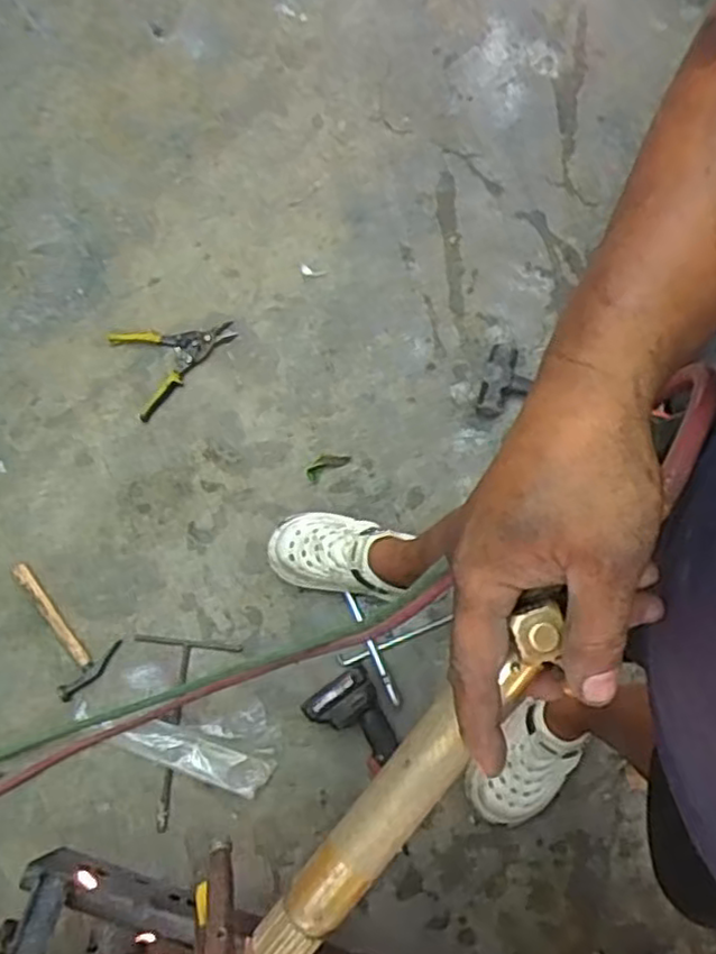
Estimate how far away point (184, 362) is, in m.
1.39
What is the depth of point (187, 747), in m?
1.21
